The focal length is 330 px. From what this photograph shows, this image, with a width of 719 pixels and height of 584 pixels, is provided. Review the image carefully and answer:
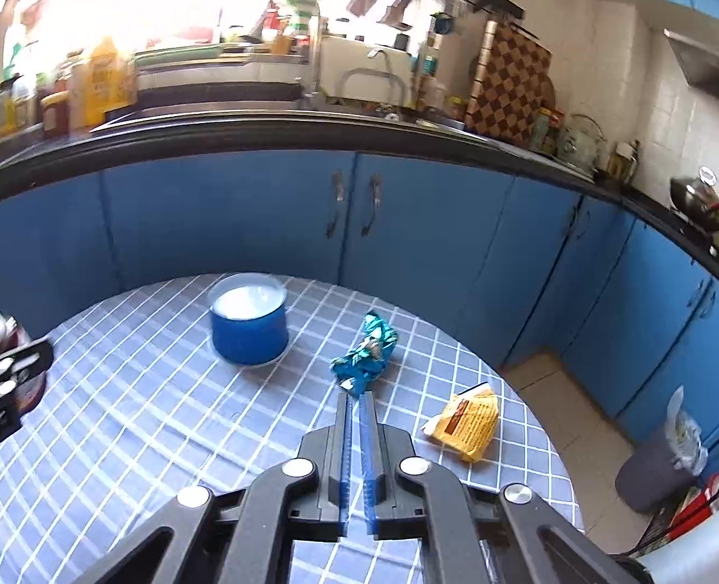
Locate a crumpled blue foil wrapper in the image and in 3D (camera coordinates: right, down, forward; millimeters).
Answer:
(366, 351), at (6, 52, 290)

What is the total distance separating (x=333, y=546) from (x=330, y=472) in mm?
154

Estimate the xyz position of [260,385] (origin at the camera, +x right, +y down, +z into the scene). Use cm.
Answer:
(-8.7, 8.1, 27.4)

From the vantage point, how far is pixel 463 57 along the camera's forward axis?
96.0 cm

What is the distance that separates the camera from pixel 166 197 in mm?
392

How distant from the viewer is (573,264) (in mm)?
984

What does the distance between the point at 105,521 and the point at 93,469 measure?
0.046 m

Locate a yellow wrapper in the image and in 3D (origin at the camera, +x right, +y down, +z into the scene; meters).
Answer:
[466,421], at (0.086, 0.102, 0.242)

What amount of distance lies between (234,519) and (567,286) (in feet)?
4.199

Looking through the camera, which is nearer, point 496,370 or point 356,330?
point 356,330

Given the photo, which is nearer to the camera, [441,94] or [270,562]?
[270,562]

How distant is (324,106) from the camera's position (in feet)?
2.662

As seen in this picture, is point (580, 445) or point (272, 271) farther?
point (580, 445)

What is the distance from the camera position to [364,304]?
39.4cm

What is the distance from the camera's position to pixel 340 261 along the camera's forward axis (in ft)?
1.934

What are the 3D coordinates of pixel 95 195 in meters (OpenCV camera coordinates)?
(-0.354, -0.139, 0.334)

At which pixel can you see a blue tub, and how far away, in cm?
[249, 324], 26.9 cm

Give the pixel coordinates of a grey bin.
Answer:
[661,465]

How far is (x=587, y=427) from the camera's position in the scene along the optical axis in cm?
101.5

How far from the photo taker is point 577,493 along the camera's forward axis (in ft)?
2.554

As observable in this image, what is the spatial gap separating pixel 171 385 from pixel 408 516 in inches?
10.37
